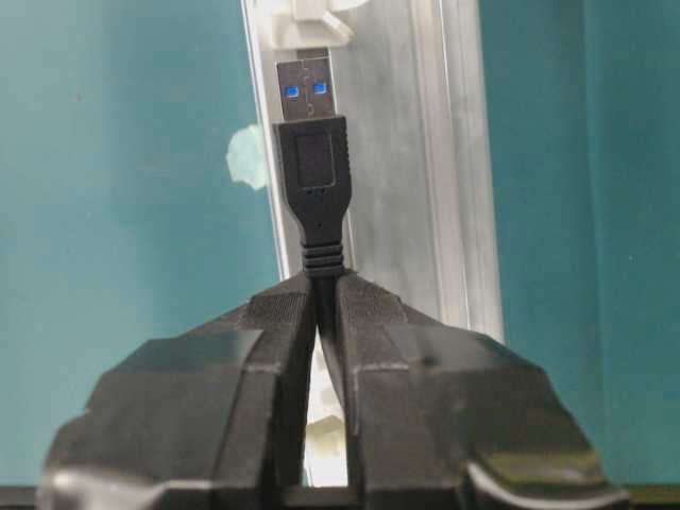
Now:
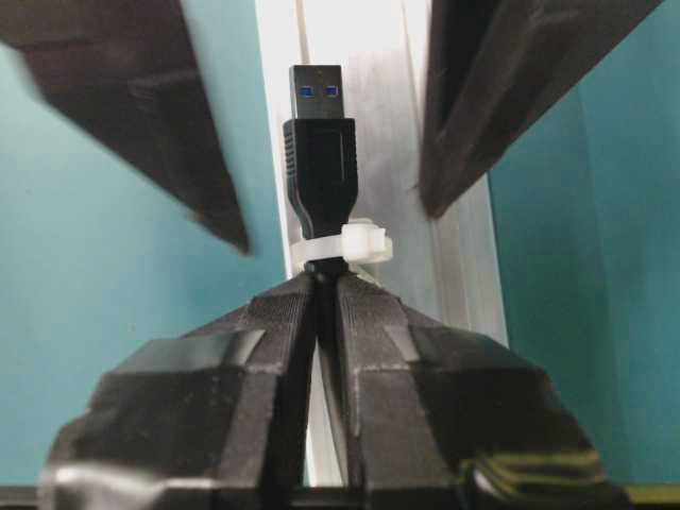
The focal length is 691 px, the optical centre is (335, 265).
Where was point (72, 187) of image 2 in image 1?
out of view
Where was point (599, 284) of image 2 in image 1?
[583, 53]
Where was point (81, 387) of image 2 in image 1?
[28, 164]
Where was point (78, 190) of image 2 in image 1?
out of view
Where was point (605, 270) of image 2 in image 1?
[590, 38]
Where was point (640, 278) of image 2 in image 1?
[625, 48]
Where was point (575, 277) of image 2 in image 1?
[558, 46]
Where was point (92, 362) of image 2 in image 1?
[39, 137]
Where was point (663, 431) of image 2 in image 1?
[634, 208]
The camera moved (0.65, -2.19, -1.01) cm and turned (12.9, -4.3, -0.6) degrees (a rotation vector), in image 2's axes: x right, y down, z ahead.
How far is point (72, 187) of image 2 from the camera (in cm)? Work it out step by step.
Match in image 1: out of view, so can't triangulate
Estimated depth ≈ 21.3 cm
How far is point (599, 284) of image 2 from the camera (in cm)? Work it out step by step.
Match in image 1: (583, 53)
Lens distortion: small
With the camera's turn undone = (583, 53) rotated by (-12.9, 4.3, 0.6) degrees = (633, 214)
Disparity in y = 214 − 284 = -70 px
Pixels from centre = 214 − 265 = -51 px
Depth = (focal length × move down − pixels from centre × move ahead) / disparity = (691 × (-2.19) − (-51) × (-1.01)) / (-70) = (-1513.29 − 51.51) / (-70) = -1564.8 / (-70) = 22.4 cm
